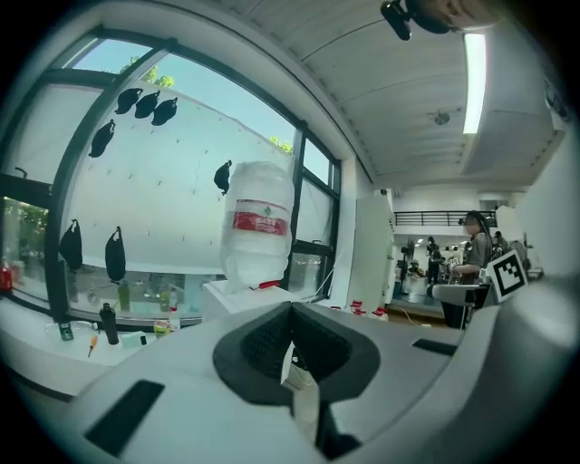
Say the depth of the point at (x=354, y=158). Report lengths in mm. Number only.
2019
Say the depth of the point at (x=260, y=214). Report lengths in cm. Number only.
44
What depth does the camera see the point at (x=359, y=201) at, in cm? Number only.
186
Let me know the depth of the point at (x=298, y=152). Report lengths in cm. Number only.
144
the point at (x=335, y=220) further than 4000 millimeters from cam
no
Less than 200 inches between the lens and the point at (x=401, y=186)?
yes
